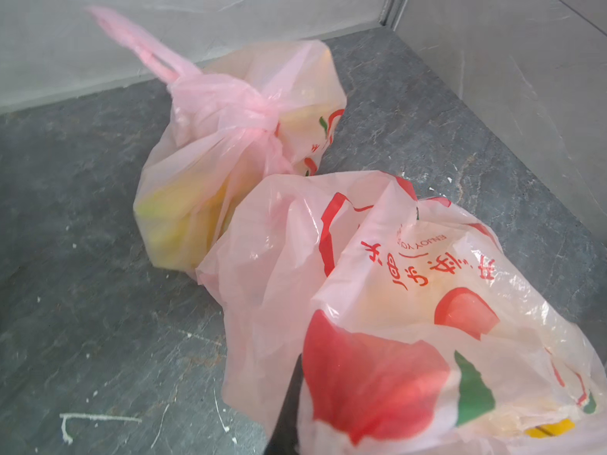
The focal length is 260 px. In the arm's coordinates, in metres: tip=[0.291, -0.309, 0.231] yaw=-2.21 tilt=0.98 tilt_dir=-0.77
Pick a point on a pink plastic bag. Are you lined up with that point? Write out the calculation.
Pink plastic bag: at (257, 112)
Going straight down, the gripper lands at: (278, 370)
Error right in the picture ≈ -0.041 m
Error up in the picture ≈ 0.193 m
Picture right, in the arm's axes = (cos(yaw), sin(yaw)) = (cos(-2.21), sin(-2.21)) = (-0.597, -0.803)
Picture up, in the arm's axes = (-sin(yaw), cos(yaw)) = (0.803, -0.597)
Move = error right × picture right + error up × picture up = -0.041 × (-0.597, -0.803) + 0.193 × (0.803, -0.597) = (0.179, -0.082) m
Target = tip + move = (0.291, -0.309) + (0.179, -0.082) = (0.470, -0.391) m
Distance to move = √(0.179² + (-0.082)²) = 0.197 m
Lined up (within 0.02 m)? 0.197 ≥ 0.02, so no
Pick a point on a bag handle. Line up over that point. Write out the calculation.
Bag handle: at (166, 63)
Going straight down, the gripper lands at: (278, 370)
Error right in the picture ≈ -0.126 m
Error up in the picture ≈ 0.232 m
Picture right, in the arm's axes = (cos(yaw), sin(yaw)) = (cos(-2.21), sin(-2.21)) = (-0.597, -0.803)
Picture up, in the arm's axes = (-sin(yaw), cos(yaw)) = (0.803, -0.597)
Move = error right × picture right + error up × picture up = -0.126 × (-0.597, -0.803) + 0.232 × (0.803, -0.597) = (0.262, -0.037) m
Target = tip + move = (0.291, -0.309) + (0.262, -0.037) = (0.553, -0.346) m
Distance to move = √(0.262² + (-0.037)²) = 0.265 m
Lined up to begin with (within 0.02 m)? 0.265 ≥ 0.02, so no
